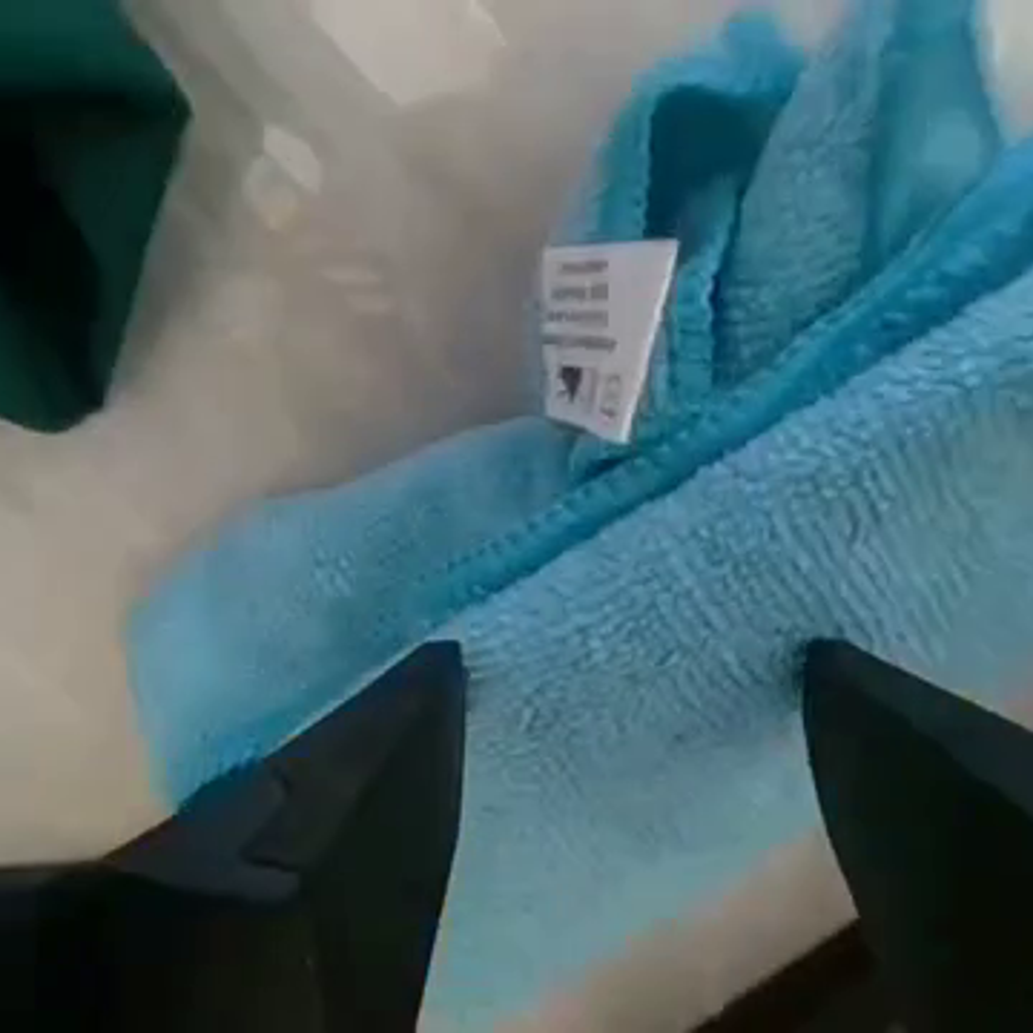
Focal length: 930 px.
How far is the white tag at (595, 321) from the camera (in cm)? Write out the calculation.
Physical size ≈ 2.2 cm
Edges: (573, 425), (612, 243)
Size in pixels = √((612 - 573)² + (425 - 243)²) = 186 px
Depth = focal length × physical size / size in pixels = 930 × 2.2 / 186 = 11.0 cm
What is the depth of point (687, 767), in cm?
12.6
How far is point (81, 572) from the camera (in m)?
0.172
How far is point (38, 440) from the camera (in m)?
0.163
